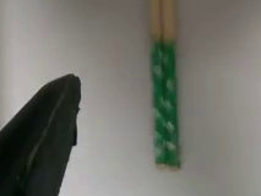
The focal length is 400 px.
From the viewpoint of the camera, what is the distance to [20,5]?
236 mm

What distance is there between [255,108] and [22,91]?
0.134 m

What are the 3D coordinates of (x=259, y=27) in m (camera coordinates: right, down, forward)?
(0.073, -0.040, 0.220)

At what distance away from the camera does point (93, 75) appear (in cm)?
23.6

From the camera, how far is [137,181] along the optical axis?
0.252 meters

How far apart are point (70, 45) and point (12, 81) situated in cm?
3.8

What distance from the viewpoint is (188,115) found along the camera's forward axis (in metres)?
0.236

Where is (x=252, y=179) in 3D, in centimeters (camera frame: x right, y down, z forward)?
(7.6, 5.1, 24.1)

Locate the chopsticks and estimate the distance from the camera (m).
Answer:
(162, 29), 0.225 m

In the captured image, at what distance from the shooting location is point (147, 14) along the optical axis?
8.90 inches

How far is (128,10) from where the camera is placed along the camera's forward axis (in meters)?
0.228

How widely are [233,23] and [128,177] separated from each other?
112 millimetres

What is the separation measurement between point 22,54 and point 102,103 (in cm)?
5.2

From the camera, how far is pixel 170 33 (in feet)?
0.732

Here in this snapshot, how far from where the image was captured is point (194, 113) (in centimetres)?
23.6
